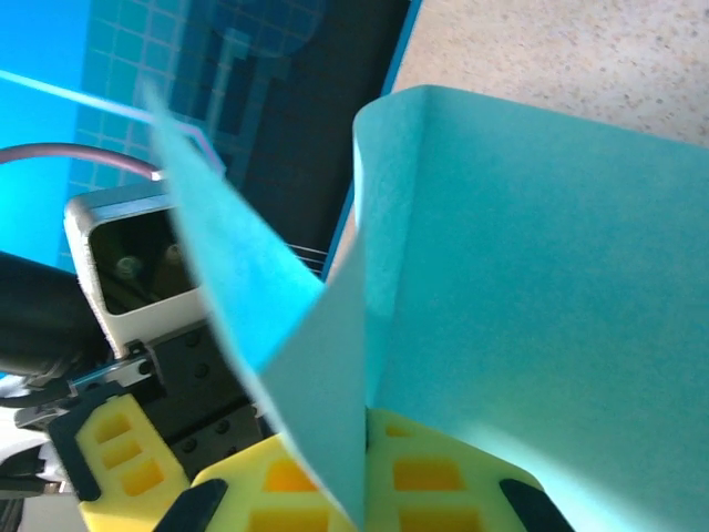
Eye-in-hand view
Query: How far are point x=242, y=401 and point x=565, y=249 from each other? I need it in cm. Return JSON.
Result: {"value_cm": 16.9}
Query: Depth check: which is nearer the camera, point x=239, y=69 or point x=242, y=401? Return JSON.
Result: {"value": "point x=242, y=401"}
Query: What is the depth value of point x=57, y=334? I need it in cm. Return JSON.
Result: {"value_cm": 21.0}
